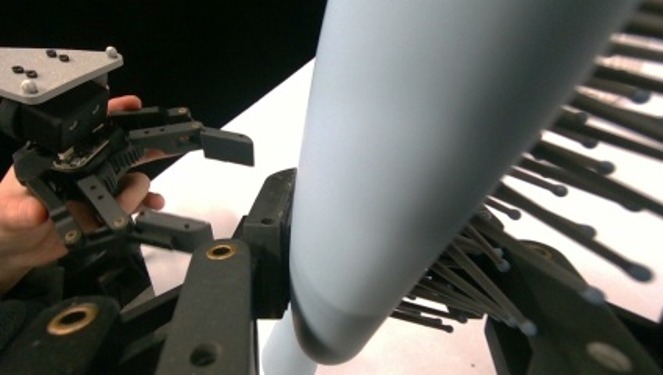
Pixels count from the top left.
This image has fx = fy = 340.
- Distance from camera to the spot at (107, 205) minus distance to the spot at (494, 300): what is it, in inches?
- 4.7 inches
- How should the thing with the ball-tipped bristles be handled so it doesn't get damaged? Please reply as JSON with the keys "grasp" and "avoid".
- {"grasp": "hold it by the smooth, solid part with a gentle, steady grip", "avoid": "pressing on or bending the thin bristles"}
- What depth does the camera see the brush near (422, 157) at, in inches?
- 1.8 inches
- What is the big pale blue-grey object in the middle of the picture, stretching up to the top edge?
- It is a hairbrush, seen very close up.
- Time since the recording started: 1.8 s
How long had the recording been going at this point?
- The recording had been going for 1.8 seconds.
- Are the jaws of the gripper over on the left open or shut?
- The jaws of the gripper on the left are open.
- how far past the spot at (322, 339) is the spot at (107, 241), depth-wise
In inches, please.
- 3.9 inches
